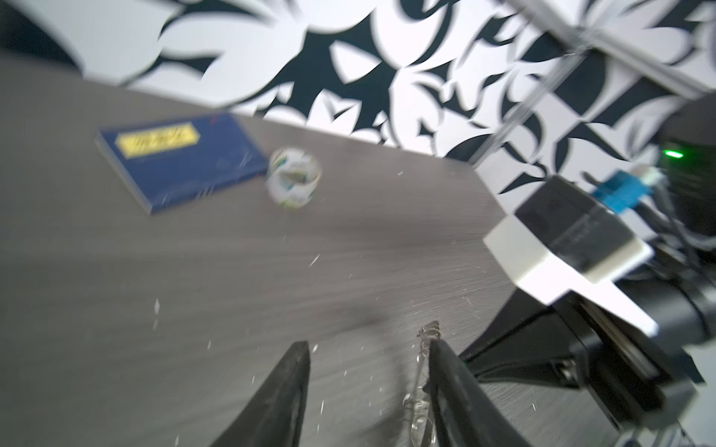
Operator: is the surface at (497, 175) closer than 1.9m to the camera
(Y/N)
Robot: Y
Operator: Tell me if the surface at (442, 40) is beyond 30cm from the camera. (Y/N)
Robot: Y
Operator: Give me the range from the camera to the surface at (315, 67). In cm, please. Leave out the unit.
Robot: 53.6
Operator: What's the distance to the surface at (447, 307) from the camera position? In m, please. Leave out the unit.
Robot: 0.452
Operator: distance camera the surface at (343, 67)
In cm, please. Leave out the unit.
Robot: 55.7
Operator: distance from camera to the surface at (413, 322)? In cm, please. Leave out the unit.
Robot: 39.9
